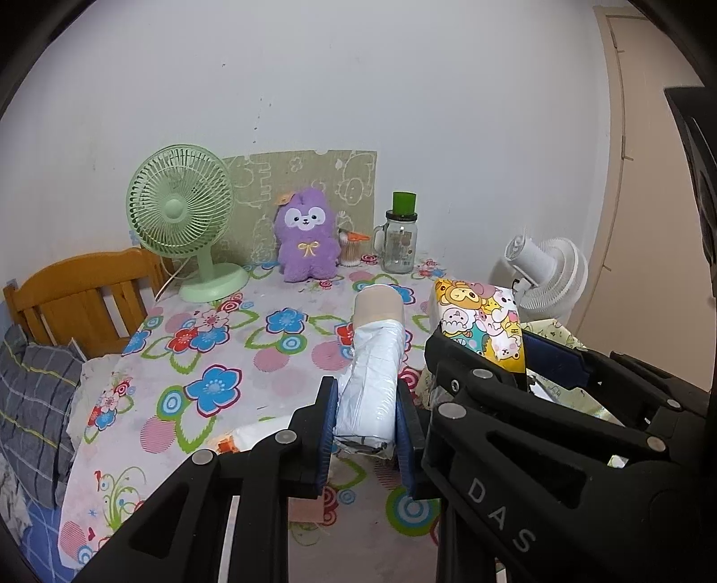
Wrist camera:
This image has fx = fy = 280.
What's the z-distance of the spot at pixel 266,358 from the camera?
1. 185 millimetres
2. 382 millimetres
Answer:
2.
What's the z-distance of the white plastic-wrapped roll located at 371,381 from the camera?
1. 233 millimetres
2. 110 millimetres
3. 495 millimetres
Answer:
2.
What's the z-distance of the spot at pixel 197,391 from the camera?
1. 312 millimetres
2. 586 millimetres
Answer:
1.
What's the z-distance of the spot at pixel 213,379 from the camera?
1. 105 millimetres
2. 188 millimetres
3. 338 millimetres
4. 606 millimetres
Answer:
3.
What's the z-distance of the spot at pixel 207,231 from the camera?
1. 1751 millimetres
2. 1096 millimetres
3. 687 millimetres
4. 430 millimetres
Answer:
4.
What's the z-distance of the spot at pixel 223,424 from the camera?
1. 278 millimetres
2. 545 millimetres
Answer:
1.
